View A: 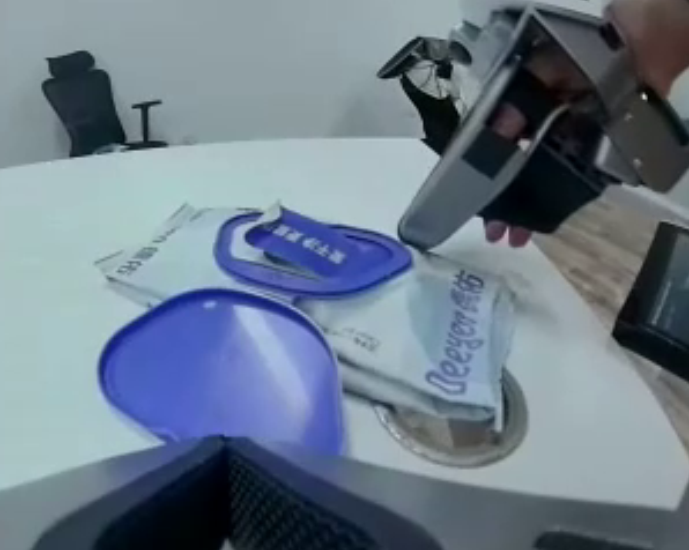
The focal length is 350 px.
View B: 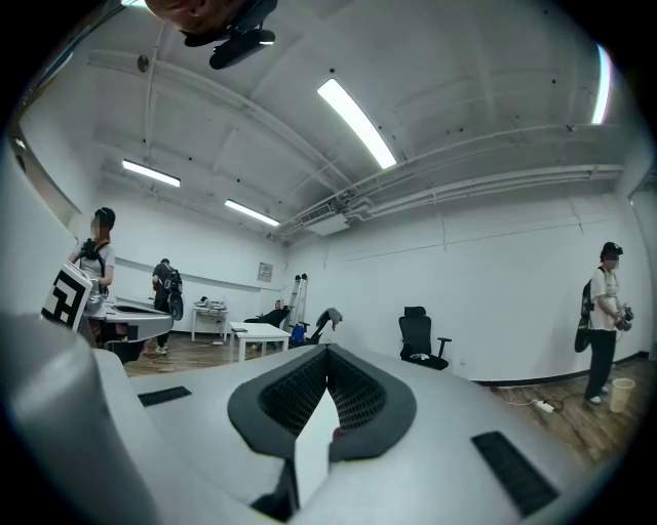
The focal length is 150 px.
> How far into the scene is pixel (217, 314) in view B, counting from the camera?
roughly 3.00 metres
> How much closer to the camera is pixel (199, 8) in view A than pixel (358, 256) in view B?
1.22 metres
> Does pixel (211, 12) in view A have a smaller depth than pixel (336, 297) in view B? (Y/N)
Y
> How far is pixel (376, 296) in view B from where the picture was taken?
roughly 2.77 metres
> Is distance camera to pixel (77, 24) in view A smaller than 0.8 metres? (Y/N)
N
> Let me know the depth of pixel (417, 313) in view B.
roughly 2.13 metres
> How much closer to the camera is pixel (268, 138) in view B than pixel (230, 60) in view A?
0.54 metres
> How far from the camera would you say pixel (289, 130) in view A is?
roughly 2.90 metres
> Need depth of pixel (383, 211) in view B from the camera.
roughly 2.51 metres
